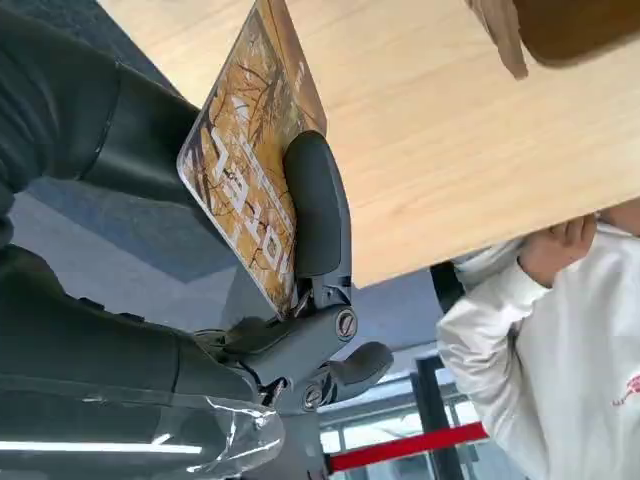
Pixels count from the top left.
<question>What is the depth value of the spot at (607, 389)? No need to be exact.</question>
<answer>724 mm</answer>
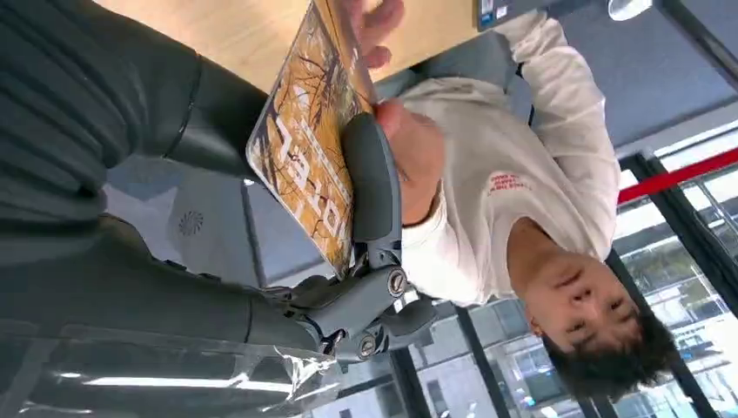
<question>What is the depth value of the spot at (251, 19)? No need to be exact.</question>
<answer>454 mm</answer>
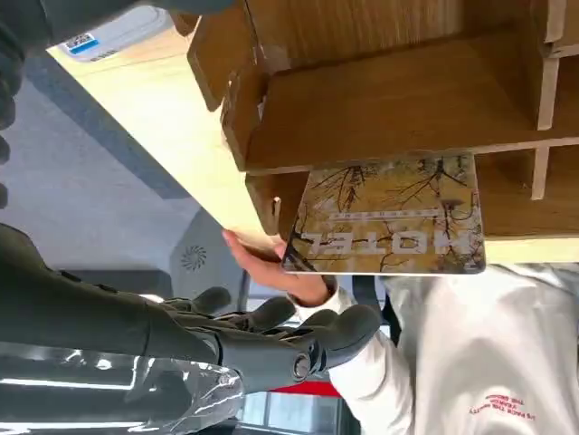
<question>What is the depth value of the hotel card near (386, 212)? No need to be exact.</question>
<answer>118 mm</answer>
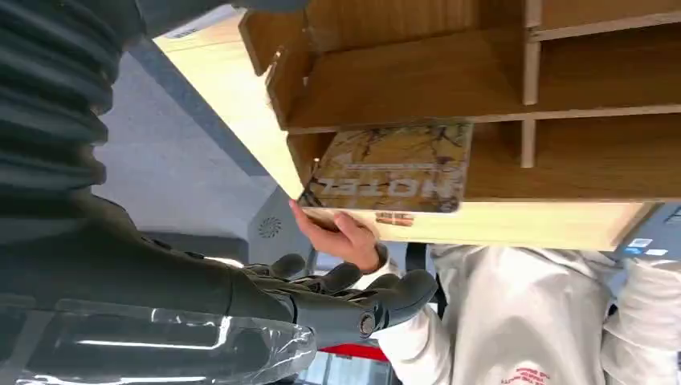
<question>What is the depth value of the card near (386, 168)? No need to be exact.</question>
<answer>121 mm</answer>
